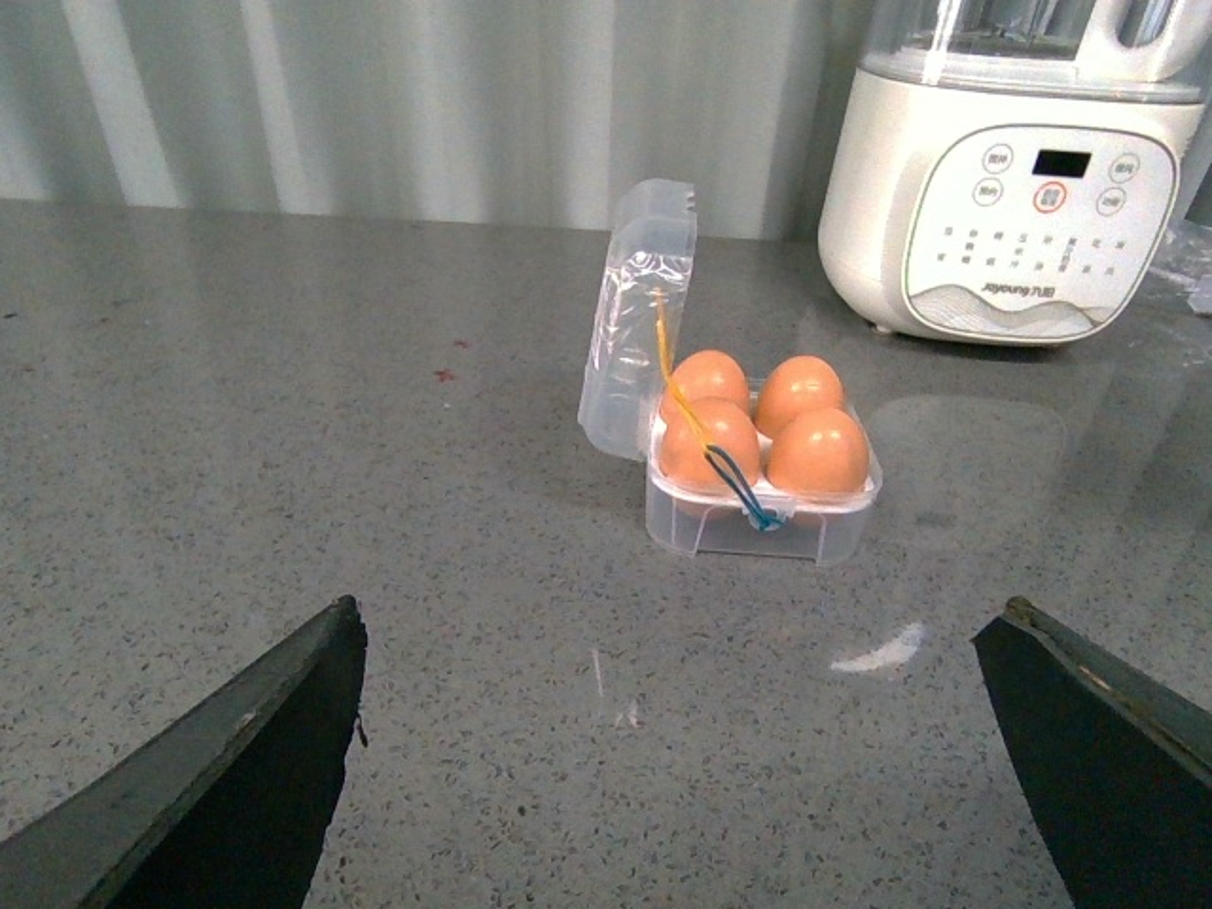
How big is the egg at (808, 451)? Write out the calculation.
Actual span ~ 3.9 cm
Edge pixels: (771, 451), (868, 451)
Apparent span = 868 - 771 = 97 px
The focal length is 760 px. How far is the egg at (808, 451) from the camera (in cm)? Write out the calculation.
Depth = focal length * actual span / apparent span = 760 * 3.9 / 97 = 30.6 cm
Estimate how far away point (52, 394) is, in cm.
42.3
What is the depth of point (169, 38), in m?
0.67
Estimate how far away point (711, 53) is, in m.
0.67
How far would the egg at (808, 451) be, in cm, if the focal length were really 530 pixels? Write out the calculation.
Depth = focal length * actual span / apparent span = 530 * 3.9 / 97 = 21.3 cm
